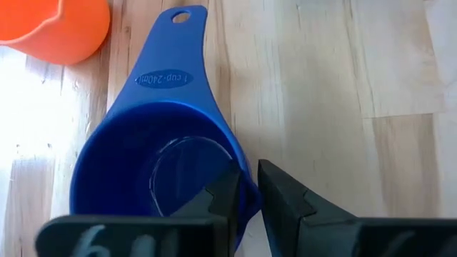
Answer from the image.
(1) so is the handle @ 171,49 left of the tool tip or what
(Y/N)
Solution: Y
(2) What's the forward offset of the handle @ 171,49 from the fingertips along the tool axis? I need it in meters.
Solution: 0.032 meters
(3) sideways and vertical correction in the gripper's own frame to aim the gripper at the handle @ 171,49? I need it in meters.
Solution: left 0.041 meters, up 0.054 meters
